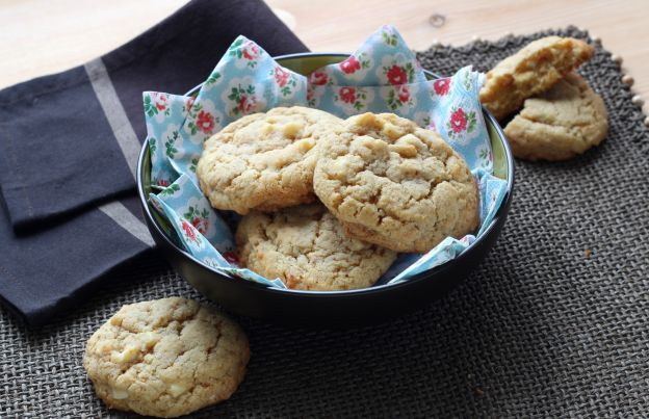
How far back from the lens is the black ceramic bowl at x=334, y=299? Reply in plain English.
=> The z-distance from the camera to the black ceramic bowl at x=334, y=299 is 56.3 centimeters.
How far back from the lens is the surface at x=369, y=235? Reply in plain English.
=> The z-distance from the camera to the surface at x=369, y=235 is 57.4 centimeters.
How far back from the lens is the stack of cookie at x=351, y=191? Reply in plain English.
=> The z-distance from the camera to the stack of cookie at x=351, y=191 is 56.9 centimeters.
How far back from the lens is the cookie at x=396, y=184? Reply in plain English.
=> The z-distance from the camera to the cookie at x=396, y=184 is 57.9 centimeters.
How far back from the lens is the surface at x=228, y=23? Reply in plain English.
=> The z-distance from the camera to the surface at x=228, y=23 is 76.3 centimeters.
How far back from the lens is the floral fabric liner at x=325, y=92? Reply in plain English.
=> The z-distance from the camera to the floral fabric liner at x=325, y=92 is 67.9 centimeters.
